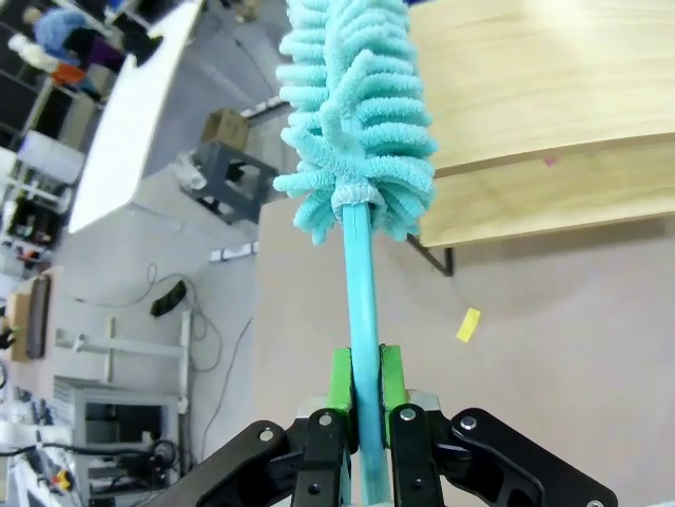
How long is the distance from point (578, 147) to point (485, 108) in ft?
0.255

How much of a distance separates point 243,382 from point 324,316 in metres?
1.324

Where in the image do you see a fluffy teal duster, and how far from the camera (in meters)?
[355, 117], 0.131 meters

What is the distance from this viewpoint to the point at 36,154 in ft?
11.702

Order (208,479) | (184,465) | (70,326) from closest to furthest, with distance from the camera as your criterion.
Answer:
(208,479) < (184,465) < (70,326)

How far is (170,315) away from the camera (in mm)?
2204

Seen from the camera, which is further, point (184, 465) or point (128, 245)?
point (128, 245)

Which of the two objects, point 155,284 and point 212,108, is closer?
point 155,284

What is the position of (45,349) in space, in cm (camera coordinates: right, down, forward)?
(-131.9, 39.5, 132.0)

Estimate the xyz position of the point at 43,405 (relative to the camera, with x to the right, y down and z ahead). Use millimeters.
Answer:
(-1622, 788, 1532)

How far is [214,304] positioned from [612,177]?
6.535 feet

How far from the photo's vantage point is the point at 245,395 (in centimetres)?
178.9

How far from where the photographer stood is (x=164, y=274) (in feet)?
7.698

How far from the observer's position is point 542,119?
0.790 ft

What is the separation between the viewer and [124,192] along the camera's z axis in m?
1.232

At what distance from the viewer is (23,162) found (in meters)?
3.605

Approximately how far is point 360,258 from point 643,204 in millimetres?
395

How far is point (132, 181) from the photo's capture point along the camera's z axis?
4.005 ft
